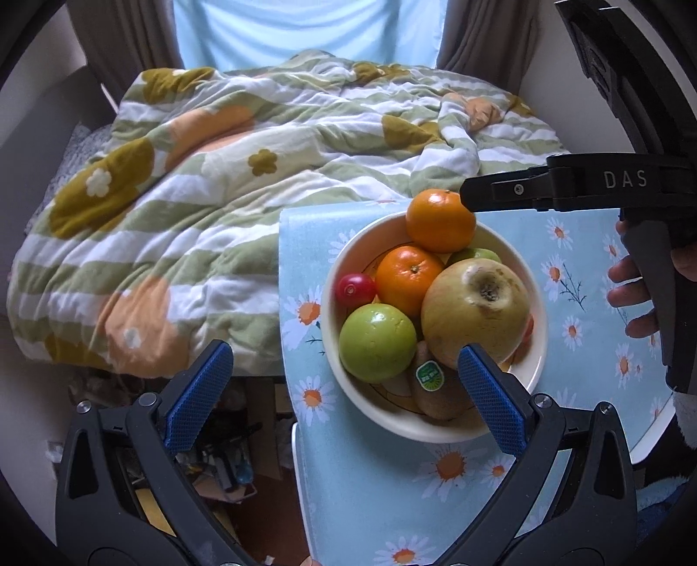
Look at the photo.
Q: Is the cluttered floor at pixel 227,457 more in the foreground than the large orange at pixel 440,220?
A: no
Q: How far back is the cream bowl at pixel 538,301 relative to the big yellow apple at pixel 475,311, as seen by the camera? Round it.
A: That's about 7cm.
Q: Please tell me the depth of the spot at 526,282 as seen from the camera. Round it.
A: 21cm from the camera.
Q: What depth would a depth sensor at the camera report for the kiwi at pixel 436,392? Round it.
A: Roughly 16cm from the viewpoint.
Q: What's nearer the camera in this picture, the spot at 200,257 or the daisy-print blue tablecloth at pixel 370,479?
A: The closer one is the daisy-print blue tablecloth at pixel 370,479.
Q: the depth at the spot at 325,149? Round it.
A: It's roughly 58cm from the lens.
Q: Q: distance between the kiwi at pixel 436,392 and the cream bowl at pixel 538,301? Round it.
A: About 13cm, straight-line.
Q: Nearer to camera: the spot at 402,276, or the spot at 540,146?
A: Looks like the spot at 402,276.
